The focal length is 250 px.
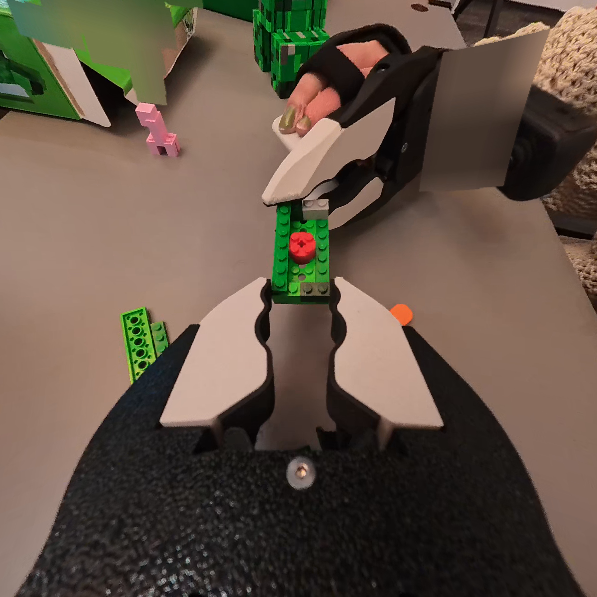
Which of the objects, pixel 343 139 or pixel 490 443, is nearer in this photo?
pixel 490 443

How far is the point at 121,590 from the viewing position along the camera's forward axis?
37mm

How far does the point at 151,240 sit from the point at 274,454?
206mm

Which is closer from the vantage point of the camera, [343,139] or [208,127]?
[343,139]

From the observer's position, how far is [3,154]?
0.23 meters

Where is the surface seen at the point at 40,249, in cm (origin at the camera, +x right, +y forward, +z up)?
(-19.6, 19.1, 3.7)

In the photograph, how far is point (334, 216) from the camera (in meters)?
0.17

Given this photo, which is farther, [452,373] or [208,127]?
[208,127]

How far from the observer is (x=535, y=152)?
0.447 feet

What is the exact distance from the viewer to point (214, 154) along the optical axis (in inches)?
10.07

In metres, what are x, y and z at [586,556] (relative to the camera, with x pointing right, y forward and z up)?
(0.159, 0.139, -0.143)

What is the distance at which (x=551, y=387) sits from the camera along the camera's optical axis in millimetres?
180

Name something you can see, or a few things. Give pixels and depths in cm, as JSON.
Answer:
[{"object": "tabletop", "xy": [97, 226], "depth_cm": 20.5}, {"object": "lime-green plate", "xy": [137, 342], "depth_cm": 16.6}, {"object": "grey brick", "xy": [315, 209], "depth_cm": 15.2}, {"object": "green blocky model", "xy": [287, 42], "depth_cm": 27.0}, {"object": "green lego assembly", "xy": [300, 258], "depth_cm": 14.2}]

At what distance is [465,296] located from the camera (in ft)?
0.68

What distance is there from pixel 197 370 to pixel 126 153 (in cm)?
27.4

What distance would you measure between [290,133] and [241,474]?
6.70 inches

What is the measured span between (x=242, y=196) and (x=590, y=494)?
1.065 ft

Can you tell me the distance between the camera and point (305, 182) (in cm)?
14.1
